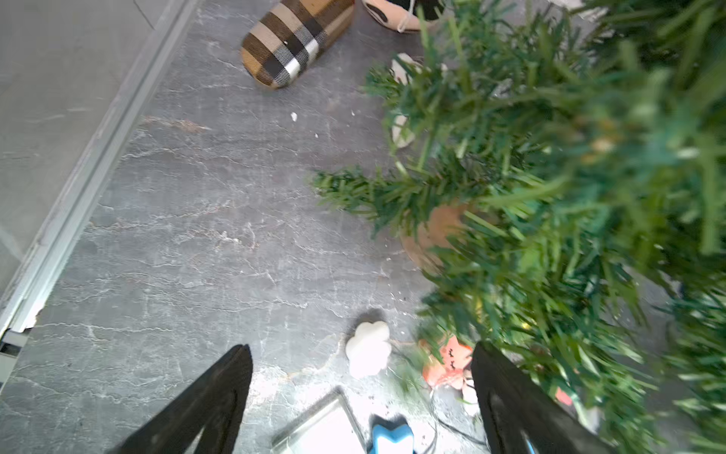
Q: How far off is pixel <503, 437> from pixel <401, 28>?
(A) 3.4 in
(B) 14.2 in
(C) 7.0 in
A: (B) 14.2 in
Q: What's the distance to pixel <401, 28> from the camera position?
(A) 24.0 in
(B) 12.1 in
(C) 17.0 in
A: (B) 12.1 in
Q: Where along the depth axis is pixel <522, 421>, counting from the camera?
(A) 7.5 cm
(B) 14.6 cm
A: (A) 7.5 cm
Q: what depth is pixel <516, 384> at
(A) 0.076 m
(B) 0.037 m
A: (A) 0.076 m
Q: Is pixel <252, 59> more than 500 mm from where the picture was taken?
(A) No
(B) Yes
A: (A) No
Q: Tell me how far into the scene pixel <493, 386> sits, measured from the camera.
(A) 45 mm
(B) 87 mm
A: (B) 87 mm
